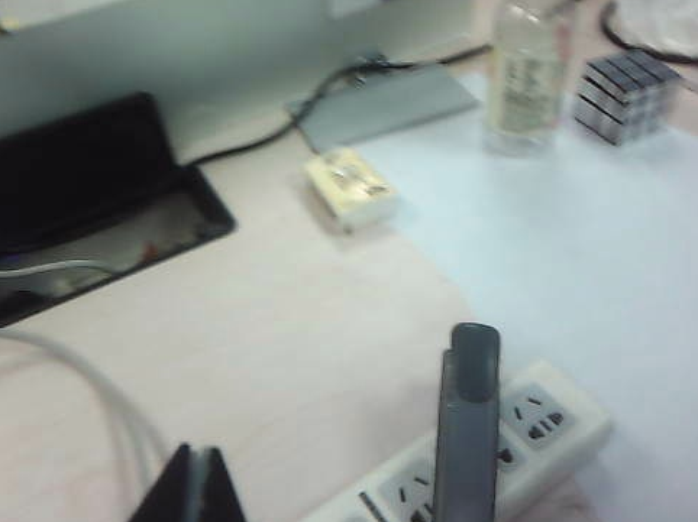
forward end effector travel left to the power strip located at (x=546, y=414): 0.213 m
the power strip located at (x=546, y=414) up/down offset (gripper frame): down: 0.220 m
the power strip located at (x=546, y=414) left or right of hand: right
